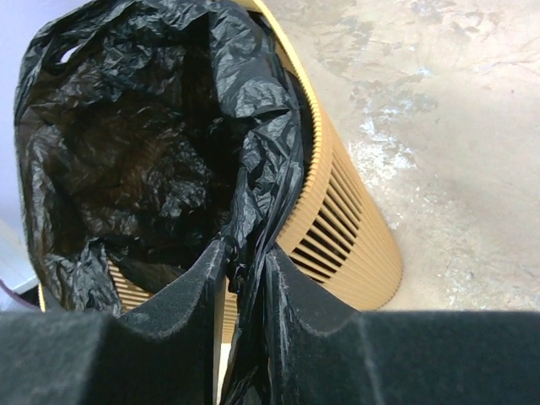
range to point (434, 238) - 0.43 metres
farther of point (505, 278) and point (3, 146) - point (3, 146)
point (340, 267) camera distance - 0.26 metres
